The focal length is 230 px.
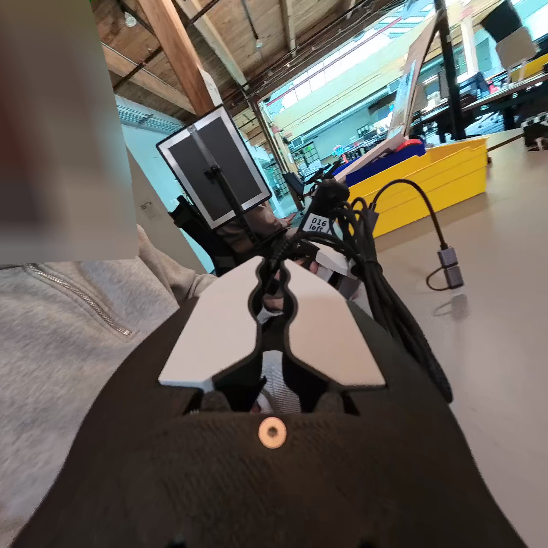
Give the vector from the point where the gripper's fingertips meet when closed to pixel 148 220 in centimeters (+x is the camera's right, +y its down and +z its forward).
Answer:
(-227.2, -96.2, 402.0)

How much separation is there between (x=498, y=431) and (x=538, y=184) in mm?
482

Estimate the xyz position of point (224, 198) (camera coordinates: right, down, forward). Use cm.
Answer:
(-16.9, -25.9, 78.5)

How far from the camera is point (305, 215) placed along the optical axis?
351 mm

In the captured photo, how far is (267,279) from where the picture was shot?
0.456 ft

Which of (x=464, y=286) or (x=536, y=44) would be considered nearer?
(x=464, y=286)

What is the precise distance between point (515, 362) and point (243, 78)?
6.500 metres

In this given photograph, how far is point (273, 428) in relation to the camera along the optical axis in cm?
5.2

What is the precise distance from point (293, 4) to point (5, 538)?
609.4 centimetres

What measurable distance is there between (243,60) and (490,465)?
6.598 m

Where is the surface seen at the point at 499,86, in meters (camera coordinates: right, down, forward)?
(3.493, -2.893, 3.555)

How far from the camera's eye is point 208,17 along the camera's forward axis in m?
3.400

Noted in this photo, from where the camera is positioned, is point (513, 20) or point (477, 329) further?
point (513, 20)

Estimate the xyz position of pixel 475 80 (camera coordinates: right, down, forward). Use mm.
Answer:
(3206, -3074, 3655)

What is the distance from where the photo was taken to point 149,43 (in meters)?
3.302

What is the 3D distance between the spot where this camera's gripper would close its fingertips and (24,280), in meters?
0.243

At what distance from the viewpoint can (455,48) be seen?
4.501 m

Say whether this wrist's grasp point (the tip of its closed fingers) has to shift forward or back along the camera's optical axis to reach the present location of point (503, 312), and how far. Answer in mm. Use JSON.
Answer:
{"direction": "forward", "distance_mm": 82}

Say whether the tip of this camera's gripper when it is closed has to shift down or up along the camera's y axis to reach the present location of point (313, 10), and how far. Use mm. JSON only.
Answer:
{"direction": "up", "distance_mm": 4924}

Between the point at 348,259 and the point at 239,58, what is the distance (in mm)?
6296

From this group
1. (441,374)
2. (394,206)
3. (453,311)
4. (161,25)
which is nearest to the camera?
(441,374)

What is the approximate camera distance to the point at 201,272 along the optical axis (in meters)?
4.455

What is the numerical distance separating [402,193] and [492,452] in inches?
17.78

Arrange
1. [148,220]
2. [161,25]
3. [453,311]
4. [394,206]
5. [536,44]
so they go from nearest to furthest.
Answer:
[453,311] < [394,206] < [161,25] < [536,44] < [148,220]

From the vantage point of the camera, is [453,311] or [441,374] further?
[453,311]

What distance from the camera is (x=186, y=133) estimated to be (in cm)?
72.5

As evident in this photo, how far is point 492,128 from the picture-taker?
129.35 inches
